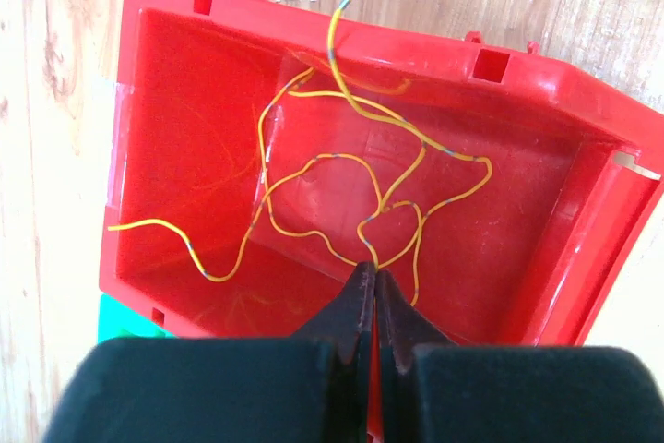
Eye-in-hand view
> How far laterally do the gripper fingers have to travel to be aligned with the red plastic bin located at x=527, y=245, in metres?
right 0.064 metres
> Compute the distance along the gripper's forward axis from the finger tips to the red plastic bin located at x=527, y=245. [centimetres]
2.1 centimetres
